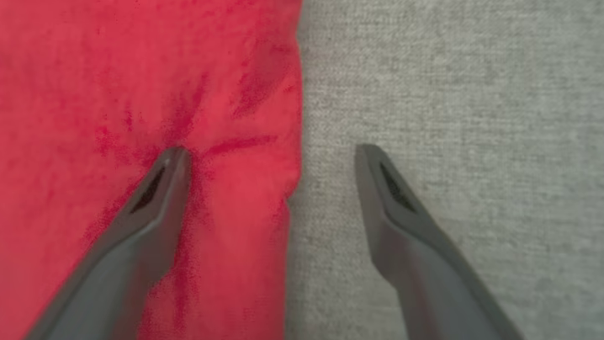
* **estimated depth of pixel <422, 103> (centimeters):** 10.9
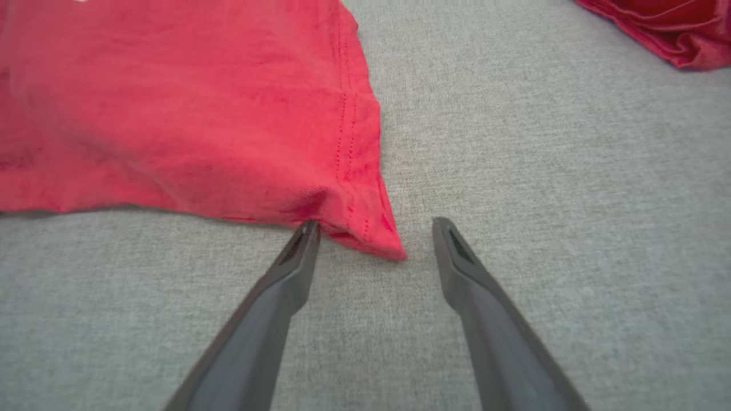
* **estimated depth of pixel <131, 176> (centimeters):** 12.3
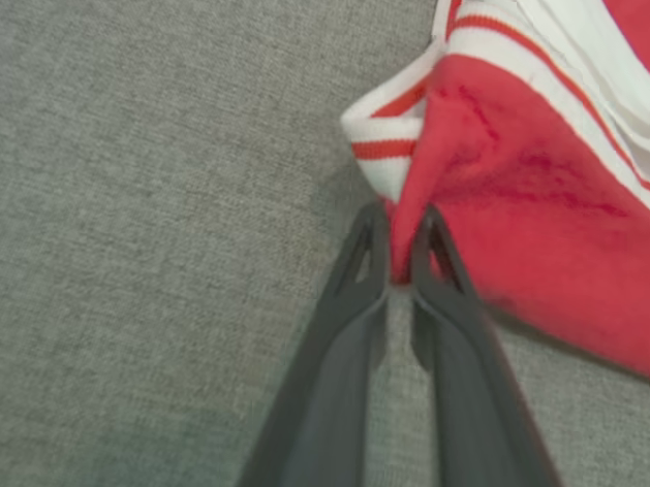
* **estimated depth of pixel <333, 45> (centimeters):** 14.5
